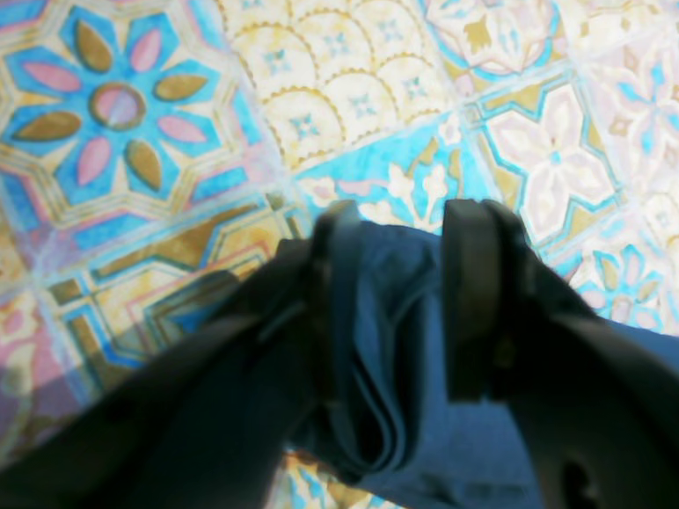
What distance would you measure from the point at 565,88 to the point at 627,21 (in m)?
0.07

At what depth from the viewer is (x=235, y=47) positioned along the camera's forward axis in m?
0.20

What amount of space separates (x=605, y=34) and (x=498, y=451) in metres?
0.24

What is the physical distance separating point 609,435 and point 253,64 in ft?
0.61

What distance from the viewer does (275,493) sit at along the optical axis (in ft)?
0.58

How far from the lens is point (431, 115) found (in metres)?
0.22

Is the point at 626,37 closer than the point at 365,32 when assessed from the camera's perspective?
No

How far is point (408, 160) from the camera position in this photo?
0.21 meters

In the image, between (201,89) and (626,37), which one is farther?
(626,37)

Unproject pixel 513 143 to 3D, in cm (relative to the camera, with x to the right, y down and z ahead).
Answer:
(8.7, -5.6, 23.0)

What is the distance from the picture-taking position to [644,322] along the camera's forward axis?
0.781 feet

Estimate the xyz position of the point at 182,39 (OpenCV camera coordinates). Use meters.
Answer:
(-0.058, -0.082, 0.193)

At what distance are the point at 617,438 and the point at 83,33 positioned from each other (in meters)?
0.20

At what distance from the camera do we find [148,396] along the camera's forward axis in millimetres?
68

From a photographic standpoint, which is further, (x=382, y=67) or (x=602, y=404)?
(x=382, y=67)

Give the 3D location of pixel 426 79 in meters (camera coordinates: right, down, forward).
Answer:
(0.041, -0.082, 0.221)

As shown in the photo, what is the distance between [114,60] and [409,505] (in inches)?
7.75

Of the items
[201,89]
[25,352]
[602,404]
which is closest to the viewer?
[602,404]

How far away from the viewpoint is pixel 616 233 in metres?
0.24

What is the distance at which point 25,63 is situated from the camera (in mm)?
179

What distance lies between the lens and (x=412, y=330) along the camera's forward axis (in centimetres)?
17.7

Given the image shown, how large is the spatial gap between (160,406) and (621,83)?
29.3cm

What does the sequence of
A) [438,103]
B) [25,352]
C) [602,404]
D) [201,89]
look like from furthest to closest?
1. [438,103]
2. [201,89]
3. [25,352]
4. [602,404]
